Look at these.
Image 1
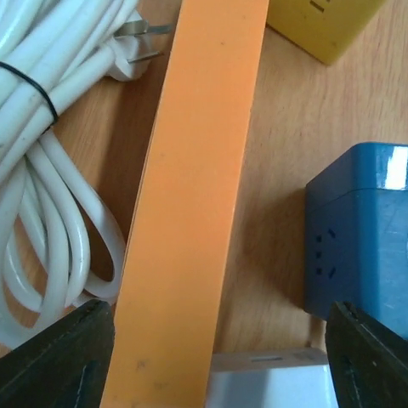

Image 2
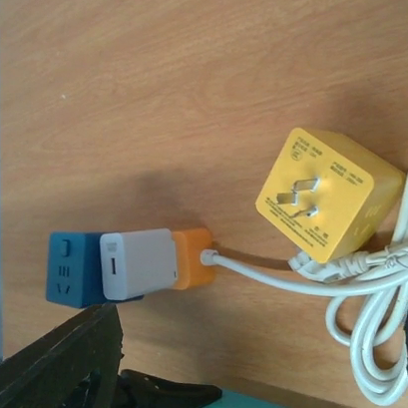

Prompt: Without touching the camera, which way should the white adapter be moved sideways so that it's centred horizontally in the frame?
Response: Right

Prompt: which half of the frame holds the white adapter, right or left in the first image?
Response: Right

